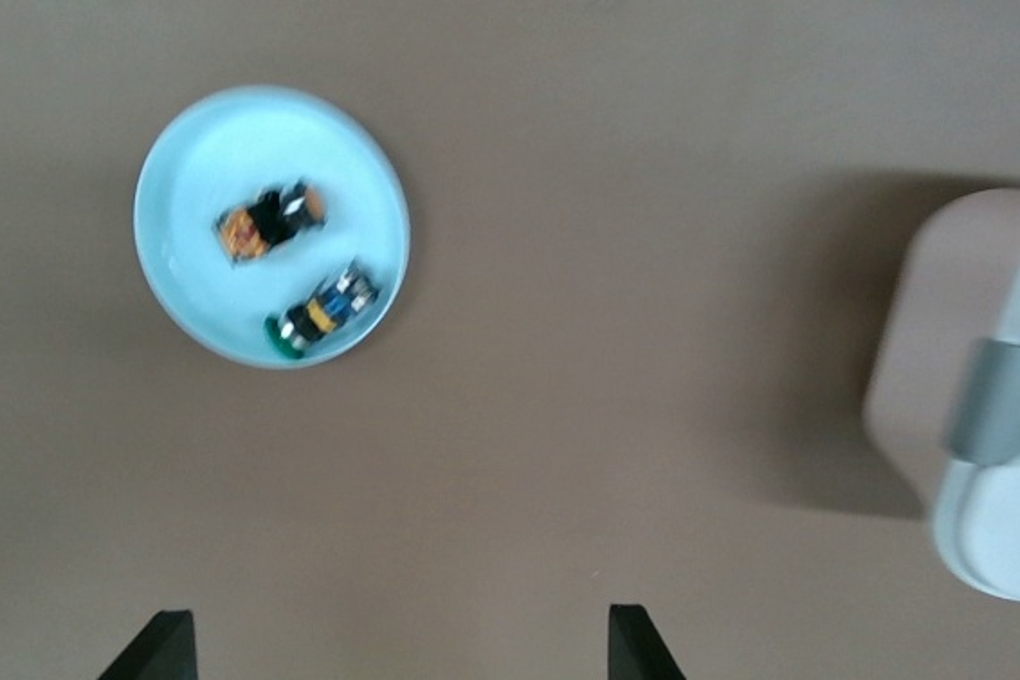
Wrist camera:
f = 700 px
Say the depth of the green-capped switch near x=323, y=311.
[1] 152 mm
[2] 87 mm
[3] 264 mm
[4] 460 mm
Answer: [4]
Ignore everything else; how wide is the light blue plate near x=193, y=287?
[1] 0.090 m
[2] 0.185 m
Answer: [2]
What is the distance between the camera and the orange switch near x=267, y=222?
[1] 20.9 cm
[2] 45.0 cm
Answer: [2]
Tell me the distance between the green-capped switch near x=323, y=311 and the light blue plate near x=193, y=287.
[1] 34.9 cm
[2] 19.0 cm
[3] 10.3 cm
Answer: [3]
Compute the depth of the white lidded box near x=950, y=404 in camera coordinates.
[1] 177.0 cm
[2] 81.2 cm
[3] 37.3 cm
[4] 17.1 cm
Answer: [3]
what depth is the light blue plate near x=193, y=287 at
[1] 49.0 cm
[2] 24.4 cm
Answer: [1]
